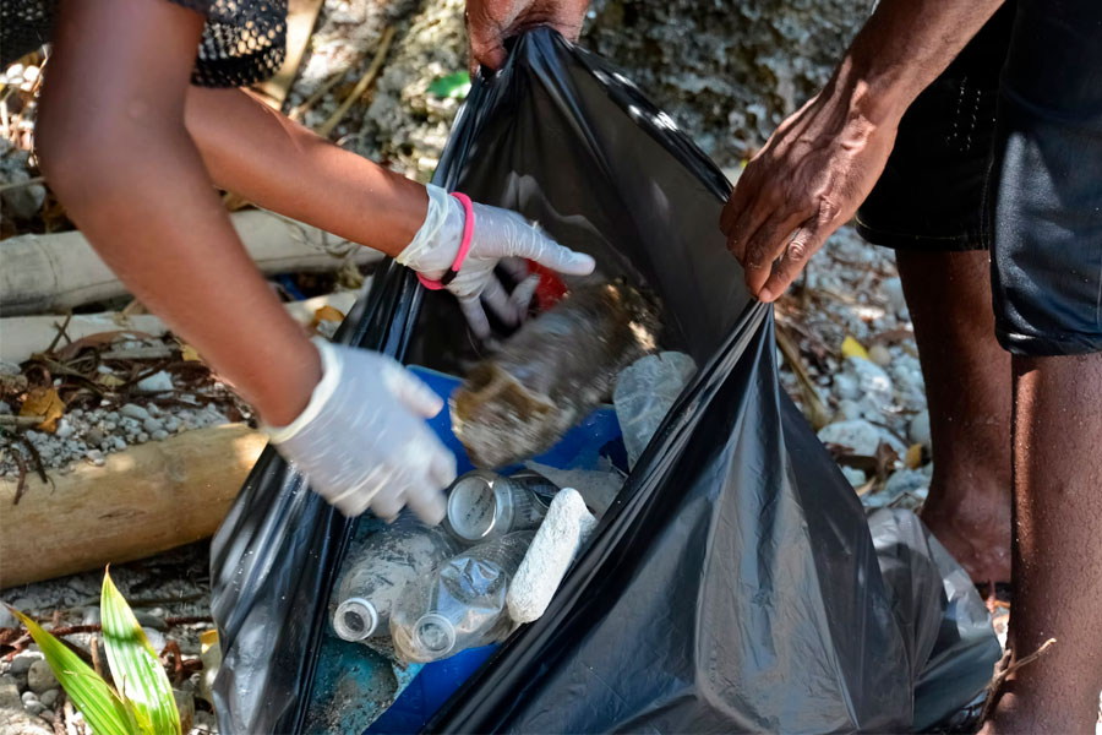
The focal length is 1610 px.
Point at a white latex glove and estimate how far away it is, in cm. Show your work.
Location: (485, 257)
Opposite edges: (414, 238), (590, 272)
Apparent span = sqrt((590 - 414)^2 + (272 - 238)^2) = 179 px
True span: about 16.7 cm
Depth = focal length * true span / apparent span = 1610 * 16.7 / 179 = 150.2 cm
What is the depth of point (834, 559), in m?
1.364
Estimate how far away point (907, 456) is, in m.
2.000
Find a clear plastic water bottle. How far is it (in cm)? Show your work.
Location: (459, 602)
Opposite edges: (399, 655), (534, 534)
Apparent span = sqrt((534 - 399)^2 + (655 - 534)^2) = 181 px
True span: about 14.8 cm
Depth = focal length * true span / apparent span = 1610 * 14.8 / 181 = 131.6 cm
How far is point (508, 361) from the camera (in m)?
1.474
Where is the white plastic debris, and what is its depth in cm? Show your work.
Location: (549, 556)
Opposite edges: (516, 621), (580, 495)
Apparent span = sqrt((580 - 516)^2 + (621 - 495)^2) = 141 px
True span: about 11.2 cm
Depth = focal length * true span / apparent span = 1610 * 11.2 / 141 = 127.9 cm
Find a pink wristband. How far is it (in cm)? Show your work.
Location: (462, 246)
Opposite edges: (438, 289), (469, 197)
Apparent span = sqrt((469 - 438)^2 + (289 - 197)^2) = 97 px
True span: about 8.8 cm
Depth = focal length * true span / apparent span = 1610 * 8.8 / 97 = 146.1 cm
